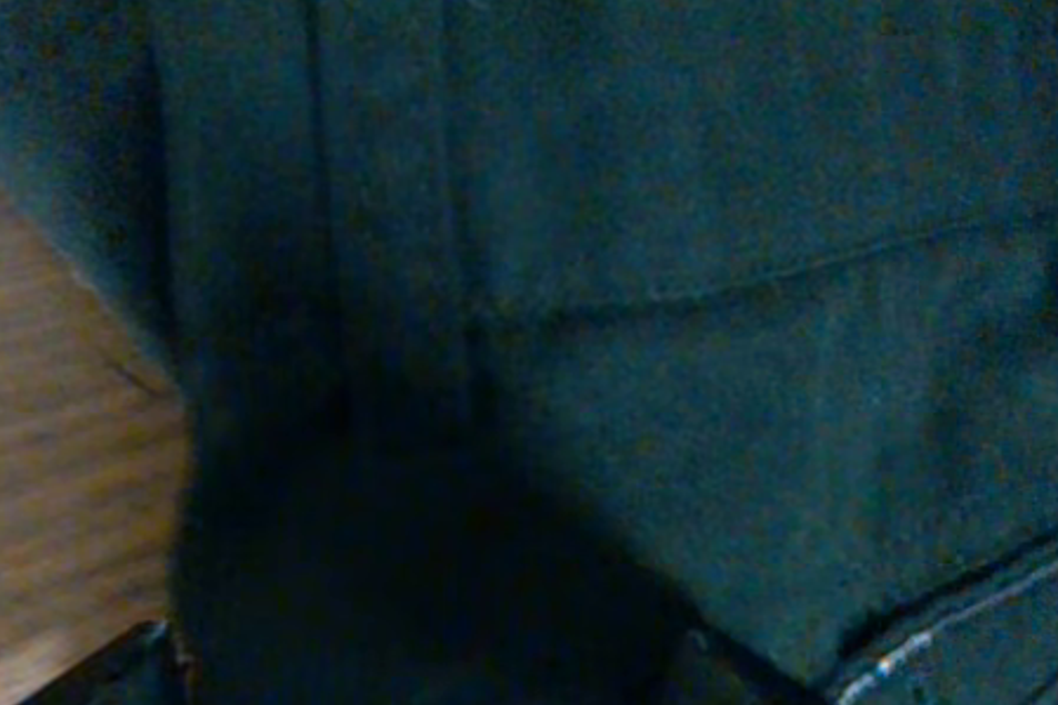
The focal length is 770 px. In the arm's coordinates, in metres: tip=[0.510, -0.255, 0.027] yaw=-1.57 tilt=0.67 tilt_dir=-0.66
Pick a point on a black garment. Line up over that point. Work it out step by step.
Black garment: pixel (642, 274)
Spot straight below the gripper: (382, 640)
Error right in the image ≈ 0.048 m
Error up in the image ≈ 0.056 m
Image right, in the arm's axes = (cos(yaw), sin(yaw)) = (cos(-1.57), sin(-1.57)) = (0.001, -1.000)
Image up, in the arm's axes = (-sin(yaw), cos(yaw)) = (1.000, 0.001)
Move = error right × image right + error up × image up = 0.048 × (0.001, -1.000) + 0.056 × (1.000, 0.001) = (0.056, -0.048) m
New position = tip + move = (0.510, -0.255) + (0.056, -0.048) = (0.566, -0.303) m
Distance to move = √(0.056² + (-0.048)²) = 0.074 m
Lined up before the move (within 0.02 m)? 0.074 ≥ 0.02, so no
